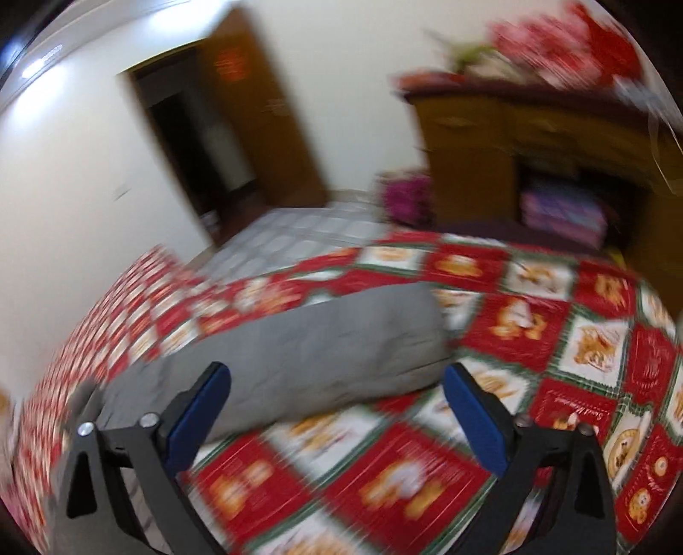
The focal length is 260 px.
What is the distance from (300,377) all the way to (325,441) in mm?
55

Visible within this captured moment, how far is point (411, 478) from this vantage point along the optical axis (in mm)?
136

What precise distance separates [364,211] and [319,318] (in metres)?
1.596

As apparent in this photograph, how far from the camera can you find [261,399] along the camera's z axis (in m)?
0.197

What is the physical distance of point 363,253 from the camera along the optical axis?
315mm

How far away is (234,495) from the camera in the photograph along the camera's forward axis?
0.149 m

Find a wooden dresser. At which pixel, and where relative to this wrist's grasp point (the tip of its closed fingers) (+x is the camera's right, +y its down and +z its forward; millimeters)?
(534, 141), offset (539, -442, 335)

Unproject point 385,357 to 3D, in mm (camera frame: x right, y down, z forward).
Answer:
(37, 48, 186)

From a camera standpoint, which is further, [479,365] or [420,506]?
[479,365]

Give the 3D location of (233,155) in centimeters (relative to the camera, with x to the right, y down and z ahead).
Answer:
(-156.6, -211.5, 345.7)

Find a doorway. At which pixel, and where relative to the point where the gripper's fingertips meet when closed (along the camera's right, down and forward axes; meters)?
[201,128], offset (-1.936, -2.399, 2.771)

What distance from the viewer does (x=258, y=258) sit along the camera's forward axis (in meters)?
1.751

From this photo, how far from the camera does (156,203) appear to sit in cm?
174.6

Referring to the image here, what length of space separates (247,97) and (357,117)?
1.045 m

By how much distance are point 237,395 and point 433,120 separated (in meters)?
0.826

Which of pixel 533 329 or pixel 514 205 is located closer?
pixel 533 329

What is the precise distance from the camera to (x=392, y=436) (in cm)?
16.2

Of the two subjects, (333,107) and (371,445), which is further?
(333,107)

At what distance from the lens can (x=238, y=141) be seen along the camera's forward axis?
216.9 cm

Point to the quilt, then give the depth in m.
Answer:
[555,325], 0.164 m
